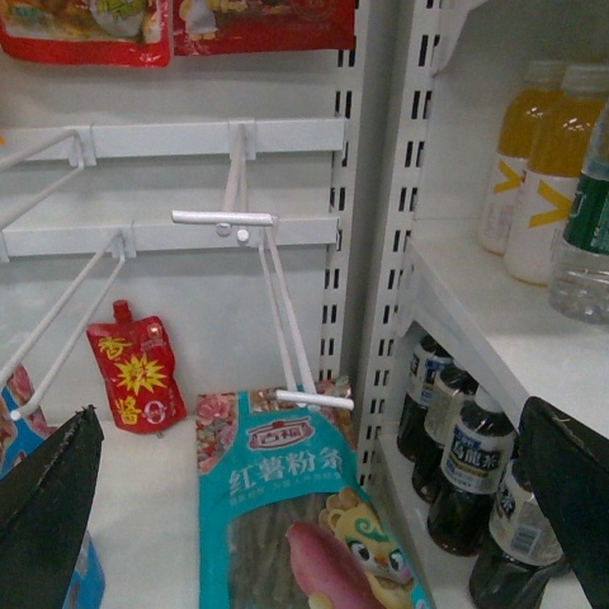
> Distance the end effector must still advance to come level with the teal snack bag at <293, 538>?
Roughly 22.6 cm.
